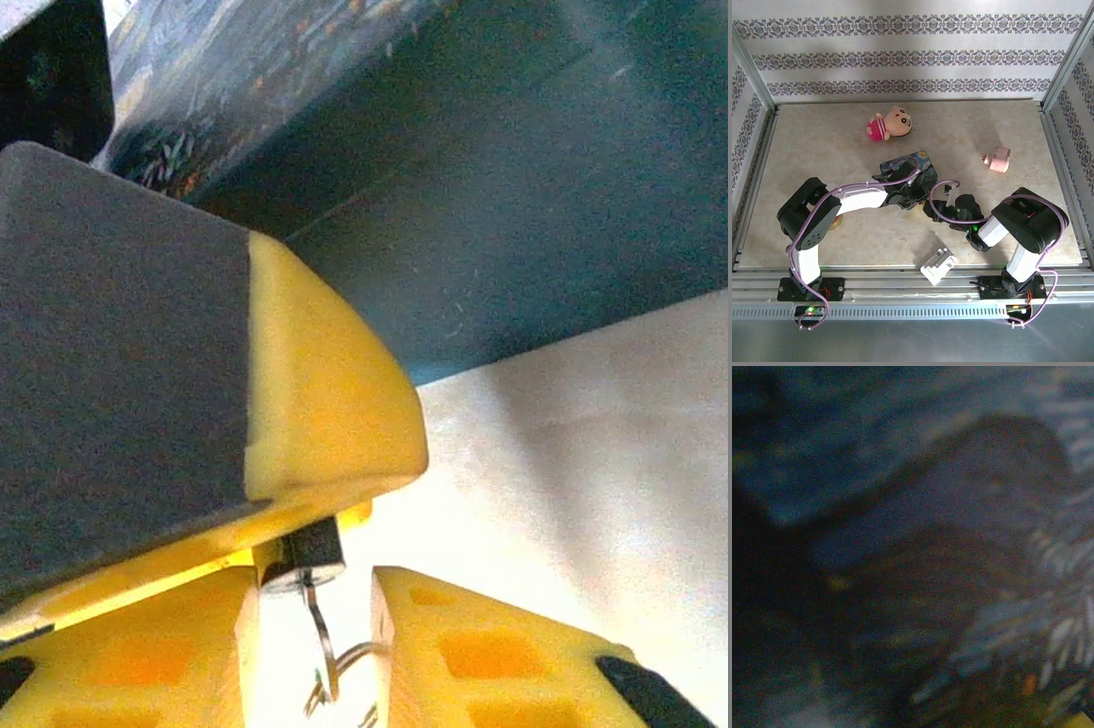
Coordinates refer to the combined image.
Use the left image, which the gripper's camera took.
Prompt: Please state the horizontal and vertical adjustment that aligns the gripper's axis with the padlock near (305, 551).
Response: Left by 2 millimetres, up by 10 millimetres

